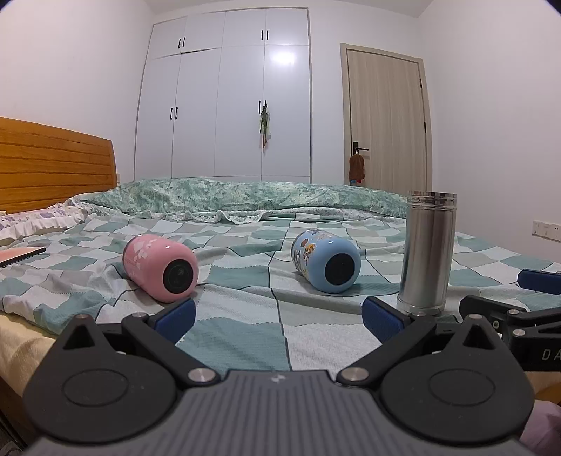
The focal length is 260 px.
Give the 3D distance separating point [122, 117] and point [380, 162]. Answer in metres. 2.42
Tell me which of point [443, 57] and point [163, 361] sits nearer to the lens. point [163, 361]
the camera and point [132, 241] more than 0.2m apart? Yes
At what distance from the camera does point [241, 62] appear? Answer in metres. 2.07
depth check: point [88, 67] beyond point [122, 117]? No
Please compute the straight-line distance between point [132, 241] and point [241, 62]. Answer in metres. 2.38
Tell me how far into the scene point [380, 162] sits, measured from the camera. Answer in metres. 2.22
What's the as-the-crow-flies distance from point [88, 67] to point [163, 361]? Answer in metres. 2.27
